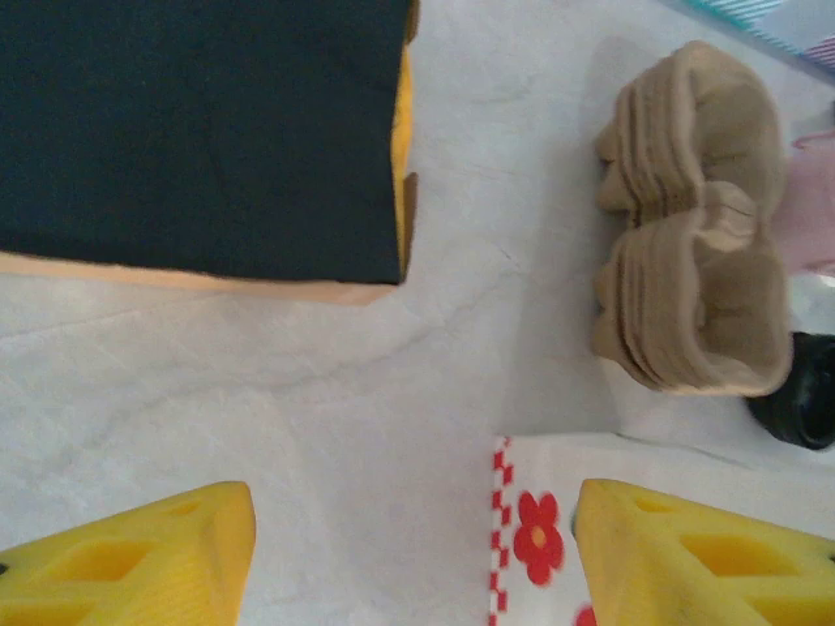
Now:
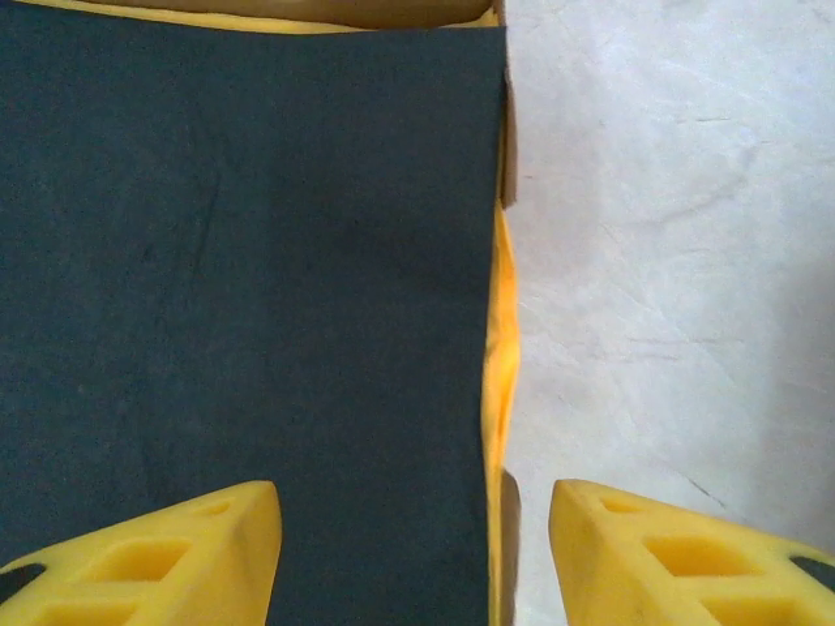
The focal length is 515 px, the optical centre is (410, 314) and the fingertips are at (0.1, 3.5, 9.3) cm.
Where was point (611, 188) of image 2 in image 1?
[459, 77]
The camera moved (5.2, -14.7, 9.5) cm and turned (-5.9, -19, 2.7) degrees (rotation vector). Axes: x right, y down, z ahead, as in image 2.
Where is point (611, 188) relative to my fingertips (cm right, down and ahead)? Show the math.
In image 1: (459, 77)
Lens distortion: small
With the camera's turn undone = (459, 77) rotated by (5.9, 19, -2.7) degrees = (638, -24)
Parallax in y = -24 - 188 = -212 px
Pixels from centre = -24 - 314 = -338 px
Depth = (focal length · move down - pixels from centre · move ahead) / parallax = (515 · (-14.7) - (-338) · 9.5) / (-212) = (-7570.5 - (-3211)) / (-212) = -4359.5 / (-212) = 20.6 cm
Right of the camera = (x - centre x) · depth / focal length = (611 - 410) · 20.6 / 515 = 8.0 cm
Down from the camera = (y - centre y) · depth / focal length = (188 - 314) · 20.6 / 515 = -5.0 cm
Offset = (right, down, depth) - fingertips = (8.0, -5.0, 20.6) - (0.1, 3.5, 9.3) = (7.9, -8.5, 11.3) cm
Between the fingers? no
